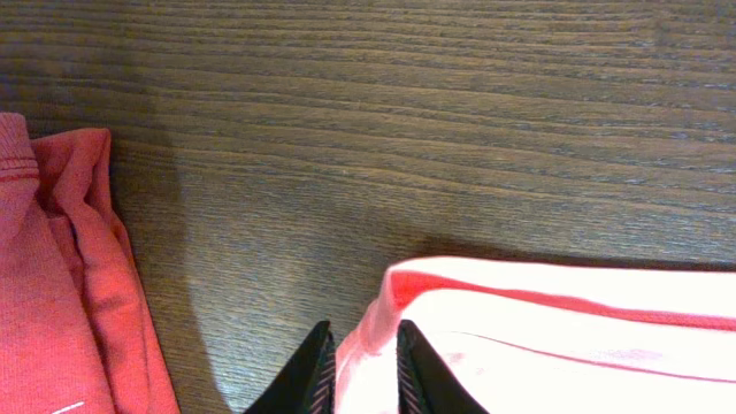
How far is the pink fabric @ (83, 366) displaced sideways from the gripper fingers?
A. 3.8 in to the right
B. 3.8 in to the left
B
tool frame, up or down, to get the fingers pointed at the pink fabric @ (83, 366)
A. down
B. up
A
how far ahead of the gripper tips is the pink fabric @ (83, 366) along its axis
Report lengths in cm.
1.8 cm.
